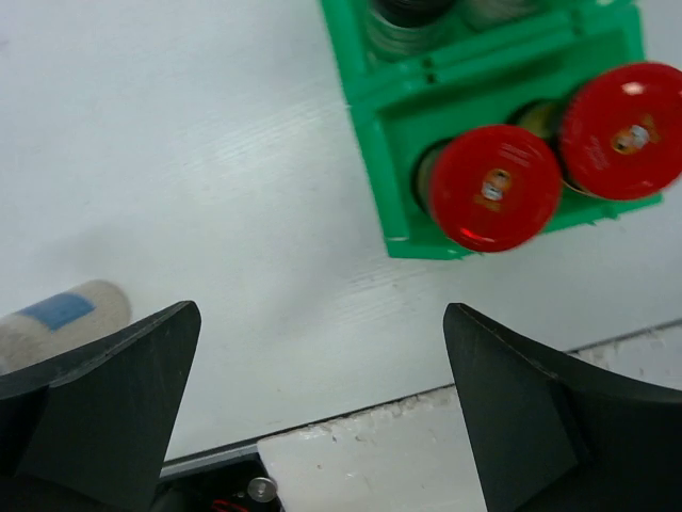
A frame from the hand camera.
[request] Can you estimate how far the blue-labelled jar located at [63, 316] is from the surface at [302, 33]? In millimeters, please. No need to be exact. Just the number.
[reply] 288
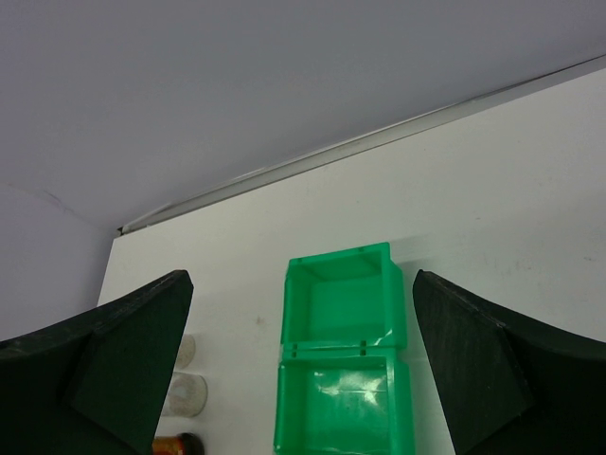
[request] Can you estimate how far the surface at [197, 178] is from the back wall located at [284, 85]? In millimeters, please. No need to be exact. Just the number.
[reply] 314
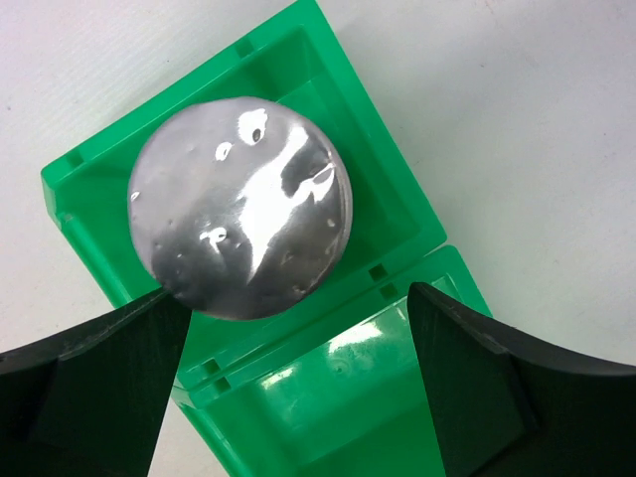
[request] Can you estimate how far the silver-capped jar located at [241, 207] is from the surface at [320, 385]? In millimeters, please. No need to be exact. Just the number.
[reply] 198
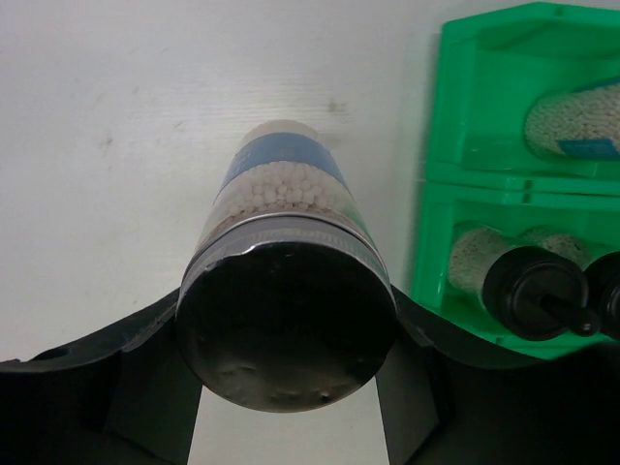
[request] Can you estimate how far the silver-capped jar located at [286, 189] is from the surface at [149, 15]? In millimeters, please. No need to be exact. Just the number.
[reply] 266
